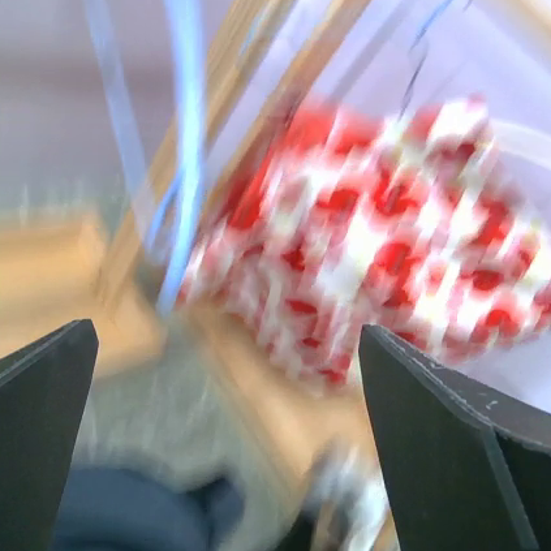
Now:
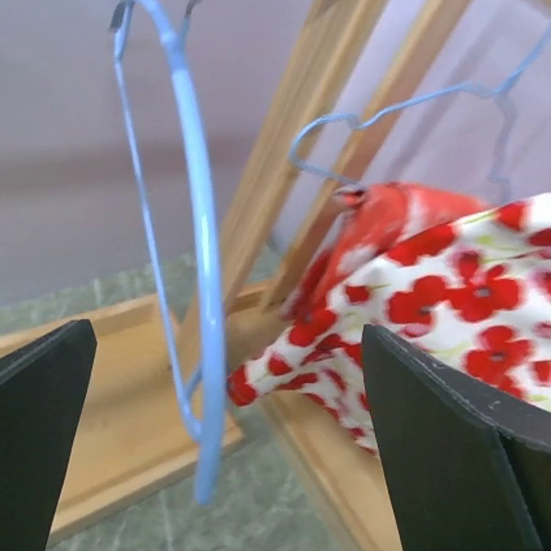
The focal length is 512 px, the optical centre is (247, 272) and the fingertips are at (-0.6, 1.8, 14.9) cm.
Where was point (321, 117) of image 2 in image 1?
[270, 32]
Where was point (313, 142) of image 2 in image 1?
[262, 54]
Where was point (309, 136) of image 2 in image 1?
[259, 45]
